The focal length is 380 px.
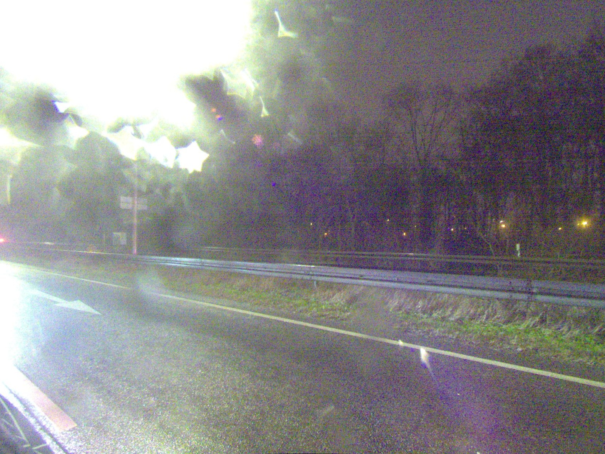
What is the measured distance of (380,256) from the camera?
18.0 metres

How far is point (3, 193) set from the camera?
1355 inches

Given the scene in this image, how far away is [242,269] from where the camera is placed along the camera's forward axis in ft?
30.5

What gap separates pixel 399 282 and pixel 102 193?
48270 mm

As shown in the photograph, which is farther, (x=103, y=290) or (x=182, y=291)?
(x=103, y=290)

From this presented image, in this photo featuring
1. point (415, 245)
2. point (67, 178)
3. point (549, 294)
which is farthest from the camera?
point (67, 178)

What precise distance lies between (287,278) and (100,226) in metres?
45.0

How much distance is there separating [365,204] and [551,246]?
1110cm

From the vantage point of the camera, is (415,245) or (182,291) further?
(415,245)

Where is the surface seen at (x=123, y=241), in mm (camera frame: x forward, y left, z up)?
(40523, 19012, -1551)

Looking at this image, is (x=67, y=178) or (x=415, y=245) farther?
(x=67, y=178)

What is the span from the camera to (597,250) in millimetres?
18877

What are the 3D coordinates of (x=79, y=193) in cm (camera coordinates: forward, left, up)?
(6375, 3720, 540)

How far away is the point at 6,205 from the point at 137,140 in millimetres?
29468

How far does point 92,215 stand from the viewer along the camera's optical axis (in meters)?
55.2

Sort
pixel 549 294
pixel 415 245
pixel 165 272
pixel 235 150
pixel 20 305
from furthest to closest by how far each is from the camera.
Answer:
1. pixel 235 150
2. pixel 415 245
3. pixel 165 272
4. pixel 20 305
5. pixel 549 294

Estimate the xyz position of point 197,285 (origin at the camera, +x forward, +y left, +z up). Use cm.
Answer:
(1000, 276, -150)

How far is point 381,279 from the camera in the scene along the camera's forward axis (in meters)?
6.70

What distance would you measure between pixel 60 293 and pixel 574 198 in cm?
3362

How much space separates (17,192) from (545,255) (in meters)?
41.6

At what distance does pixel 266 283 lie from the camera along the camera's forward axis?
8571mm

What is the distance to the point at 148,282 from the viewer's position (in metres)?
11.3

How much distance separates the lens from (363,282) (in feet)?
22.8
